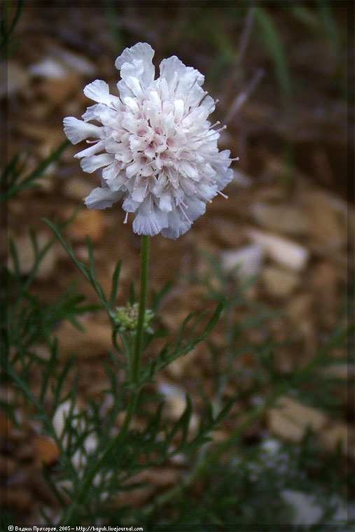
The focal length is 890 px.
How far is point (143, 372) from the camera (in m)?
0.196
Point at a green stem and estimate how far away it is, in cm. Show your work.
Location: (132, 393)
Opposite edges: (67, 523), (147, 238)
Size in pixels = √((147 − 67)² + (523 − 238)²) = 296 px
Actual size ≈ 6.6 cm
Distance = focal length × actual size / size in pixels = 890 × 6.6 / 296 = 19.8 cm
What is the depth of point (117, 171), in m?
0.174
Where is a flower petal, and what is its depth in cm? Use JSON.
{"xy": [139, 56], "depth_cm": 18.0}
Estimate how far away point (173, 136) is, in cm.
17.5
